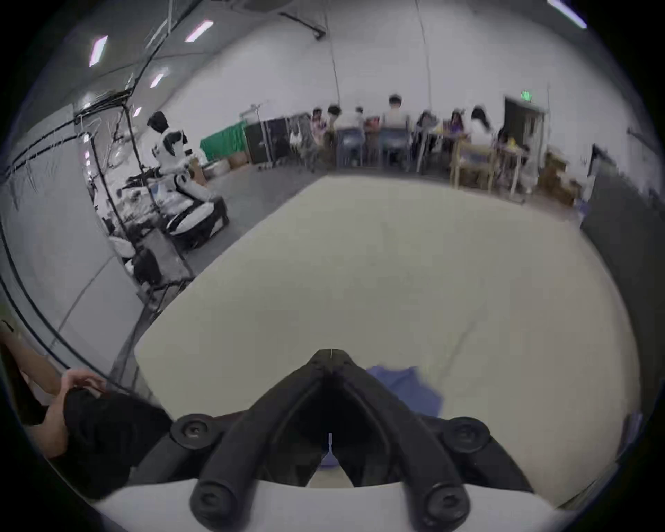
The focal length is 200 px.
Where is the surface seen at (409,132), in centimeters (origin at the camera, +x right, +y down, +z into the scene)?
(110.4, -193.4, 226.3)

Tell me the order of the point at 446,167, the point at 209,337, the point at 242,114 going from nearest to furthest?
1. the point at 209,337
2. the point at 446,167
3. the point at 242,114

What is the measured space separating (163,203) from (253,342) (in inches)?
112.94

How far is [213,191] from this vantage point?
3.835 meters

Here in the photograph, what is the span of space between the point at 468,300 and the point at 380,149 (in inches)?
114.11

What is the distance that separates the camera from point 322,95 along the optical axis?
4.368m

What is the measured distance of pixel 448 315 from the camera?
0.408 m

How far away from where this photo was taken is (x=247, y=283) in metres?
0.568

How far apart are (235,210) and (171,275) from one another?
1.319m

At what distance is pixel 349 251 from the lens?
0.630 m

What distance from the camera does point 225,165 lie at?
564.8cm

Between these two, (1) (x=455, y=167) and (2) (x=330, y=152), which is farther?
(2) (x=330, y=152)

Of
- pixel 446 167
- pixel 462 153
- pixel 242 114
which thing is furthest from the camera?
pixel 242 114

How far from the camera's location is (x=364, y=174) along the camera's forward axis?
3052 millimetres

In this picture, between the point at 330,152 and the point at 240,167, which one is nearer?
the point at 330,152

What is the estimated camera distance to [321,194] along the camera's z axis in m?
1.086

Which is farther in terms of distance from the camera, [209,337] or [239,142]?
[239,142]

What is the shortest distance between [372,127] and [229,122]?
682.9 centimetres

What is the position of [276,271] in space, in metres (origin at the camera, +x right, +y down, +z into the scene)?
(-0.175, 0.013, 0.598)

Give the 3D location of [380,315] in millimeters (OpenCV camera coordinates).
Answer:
(111, 112, 437)

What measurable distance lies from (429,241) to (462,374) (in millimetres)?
457

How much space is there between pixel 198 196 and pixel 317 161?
8.414 feet

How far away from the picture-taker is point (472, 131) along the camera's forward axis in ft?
5.488
